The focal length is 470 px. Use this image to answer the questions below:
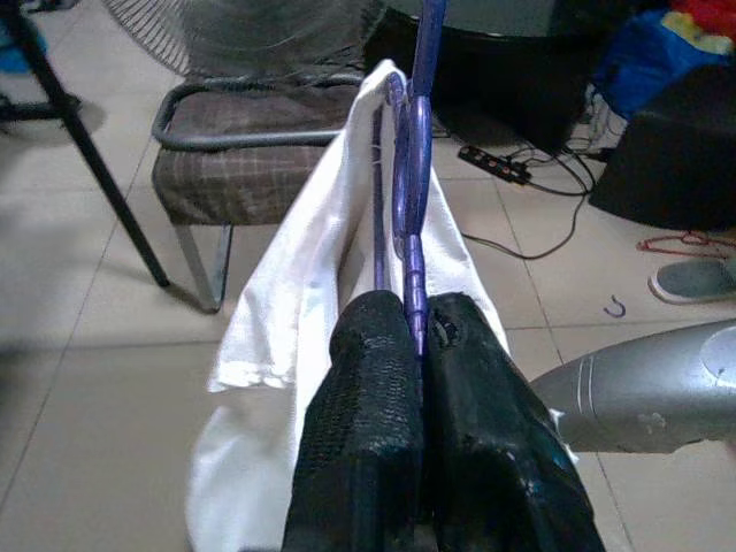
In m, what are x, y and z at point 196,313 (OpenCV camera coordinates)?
(-0.436, 0.089, 1.152)

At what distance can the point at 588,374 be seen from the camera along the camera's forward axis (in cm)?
44.1

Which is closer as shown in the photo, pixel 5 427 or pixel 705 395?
pixel 705 395

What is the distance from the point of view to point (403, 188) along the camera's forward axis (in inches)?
3.98

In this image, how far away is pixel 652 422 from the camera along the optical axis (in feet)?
1.268

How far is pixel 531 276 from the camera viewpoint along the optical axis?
1.284 m

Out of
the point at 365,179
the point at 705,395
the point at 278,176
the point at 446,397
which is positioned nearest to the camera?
the point at 446,397

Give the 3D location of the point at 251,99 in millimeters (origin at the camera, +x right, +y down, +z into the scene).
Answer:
(-251, -370, 965)

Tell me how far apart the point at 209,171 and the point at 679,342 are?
2.461 ft

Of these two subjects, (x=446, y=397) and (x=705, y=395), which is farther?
(x=705, y=395)

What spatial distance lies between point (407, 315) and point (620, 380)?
396mm

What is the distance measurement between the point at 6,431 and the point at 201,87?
2.708 ft

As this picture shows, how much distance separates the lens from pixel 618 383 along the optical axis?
40.9cm

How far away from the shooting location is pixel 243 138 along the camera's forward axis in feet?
2.809

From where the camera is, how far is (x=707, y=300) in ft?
4.102

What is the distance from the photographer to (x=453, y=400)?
6.3 centimetres

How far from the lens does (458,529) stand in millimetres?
61

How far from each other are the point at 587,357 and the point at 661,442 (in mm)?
96

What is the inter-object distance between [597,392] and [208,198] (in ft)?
2.356

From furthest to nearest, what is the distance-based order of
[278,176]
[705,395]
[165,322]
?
1. [165,322]
2. [278,176]
3. [705,395]

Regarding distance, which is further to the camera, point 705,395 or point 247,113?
point 247,113

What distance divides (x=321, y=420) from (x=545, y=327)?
3.983 feet

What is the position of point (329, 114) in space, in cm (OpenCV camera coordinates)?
(-8.7, -33.2, 94.6)
